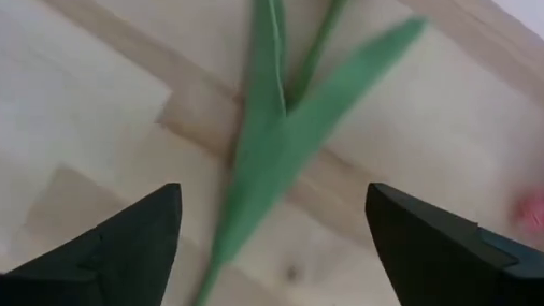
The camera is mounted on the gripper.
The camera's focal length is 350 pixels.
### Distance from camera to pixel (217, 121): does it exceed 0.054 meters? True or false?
True

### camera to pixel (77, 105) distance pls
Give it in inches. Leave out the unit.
4.7

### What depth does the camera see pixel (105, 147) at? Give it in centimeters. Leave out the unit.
12.2

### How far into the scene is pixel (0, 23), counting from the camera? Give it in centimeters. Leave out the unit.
11.2

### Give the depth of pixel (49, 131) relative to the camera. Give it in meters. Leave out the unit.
0.119

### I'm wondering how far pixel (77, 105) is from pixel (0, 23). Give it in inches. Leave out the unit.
1.5

